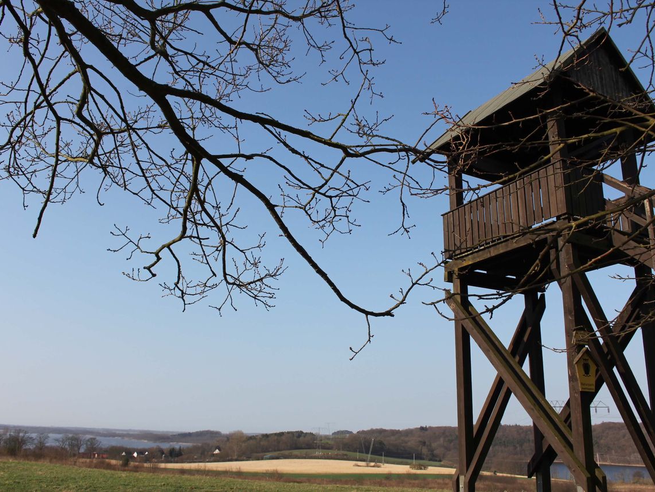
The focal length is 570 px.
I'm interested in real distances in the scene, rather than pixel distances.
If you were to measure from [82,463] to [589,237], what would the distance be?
41.3 metres

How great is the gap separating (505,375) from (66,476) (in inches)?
1060

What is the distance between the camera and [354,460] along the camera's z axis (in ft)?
261

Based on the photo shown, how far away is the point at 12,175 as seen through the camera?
477 cm

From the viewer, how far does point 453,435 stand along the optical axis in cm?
7884

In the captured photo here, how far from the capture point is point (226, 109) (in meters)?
3.78

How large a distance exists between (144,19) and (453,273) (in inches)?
218

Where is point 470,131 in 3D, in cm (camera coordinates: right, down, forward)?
(90, -72, 359)

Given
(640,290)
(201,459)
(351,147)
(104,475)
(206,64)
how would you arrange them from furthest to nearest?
(201,459), (104,475), (640,290), (206,64), (351,147)

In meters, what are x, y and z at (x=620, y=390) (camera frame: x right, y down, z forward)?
(3.51, 1.73, 6.82)

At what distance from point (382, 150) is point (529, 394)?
15.1 ft

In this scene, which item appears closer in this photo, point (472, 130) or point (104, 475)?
point (472, 130)

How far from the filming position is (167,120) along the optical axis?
3.82 metres

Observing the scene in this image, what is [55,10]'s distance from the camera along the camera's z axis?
11.3ft

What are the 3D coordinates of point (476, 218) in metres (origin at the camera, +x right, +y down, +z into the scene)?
(2.09, -0.38, 8.02)

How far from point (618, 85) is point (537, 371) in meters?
4.39

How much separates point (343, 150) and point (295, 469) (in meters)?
63.4

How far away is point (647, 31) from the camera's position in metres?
3.42

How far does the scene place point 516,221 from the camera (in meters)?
7.41

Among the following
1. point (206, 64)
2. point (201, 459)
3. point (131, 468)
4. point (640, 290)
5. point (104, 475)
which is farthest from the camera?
point (201, 459)

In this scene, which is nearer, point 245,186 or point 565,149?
point 245,186

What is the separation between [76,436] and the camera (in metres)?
78.1

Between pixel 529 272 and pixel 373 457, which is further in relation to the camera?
pixel 373 457
